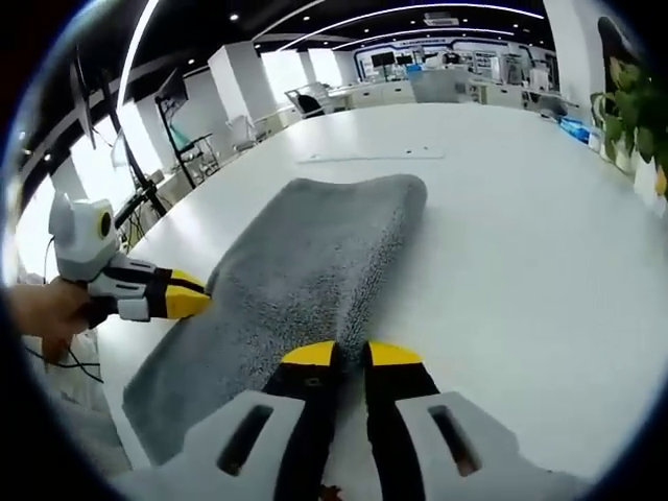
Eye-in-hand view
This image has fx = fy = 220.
What's the camera depth reading for the towel near 303,271? Report lengths in cm. -> 16.5 cm.
What depth does the camera see the spot at 446,194 at? Report lengths in cm. -> 22.8 cm.
camera distance: the spot at 314,199 less than the spot at 433,64? -> Yes.
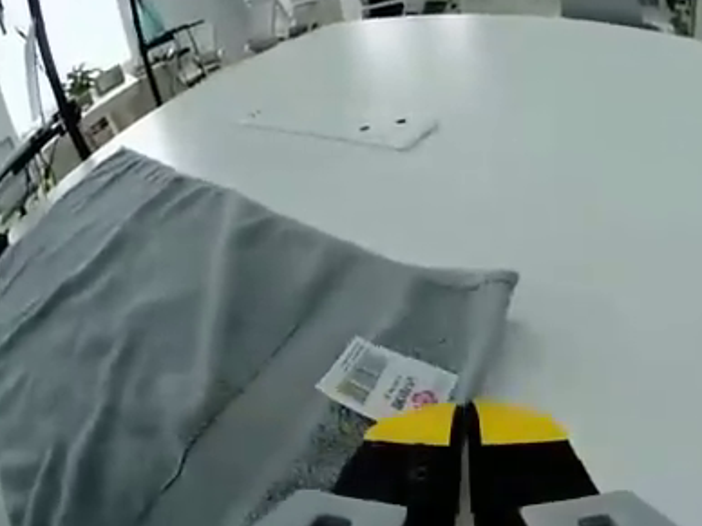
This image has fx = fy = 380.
What's the camera depth reading for the flat white sheet near 348,129? Report lengths in cm. -> 34.7 cm.
What depth does the camera see the spot at 218,223 at? Report lengths in cm. -> 28.5 cm.
camera distance: the towel near 165,300 less than the white barcode tag near 386,380? -> No.
